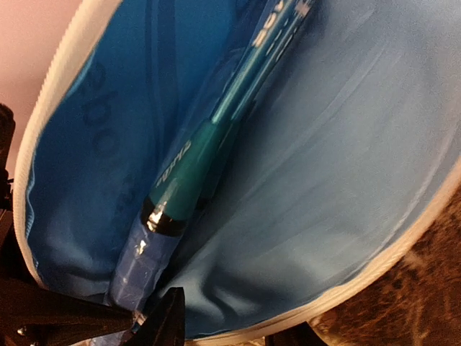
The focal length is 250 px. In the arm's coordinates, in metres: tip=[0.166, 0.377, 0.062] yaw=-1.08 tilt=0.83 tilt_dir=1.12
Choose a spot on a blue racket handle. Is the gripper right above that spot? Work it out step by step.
Blue racket handle: pixel (148, 251)
Spot straight below the gripper: (259, 282)
Error right in the picture ≈ -0.034 m
Error up in the picture ≈ 0.018 m
Picture right, in the arm's axes = (cos(yaw), sin(yaw)) = (cos(-1.08), sin(-1.08)) = (0.471, -0.882)
Picture up, in the arm's axes = (-sin(yaw), cos(yaw)) = (0.882, 0.471)
Move = error right × picture right + error up × picture up = -0.034 × (0.471, -0.882) + 0.018 × (0.882, 0.471) = (0.000, 0.038) m
New position = tip + move = (0.166, 0.377) + (0.000, 0.038) = (0.166, 0.415) m
Distance to move = √(0.000² + 0.038²) = 0.038 m
Lined up (within 0.02 m)? 0.038 ≥ 0.02, so no
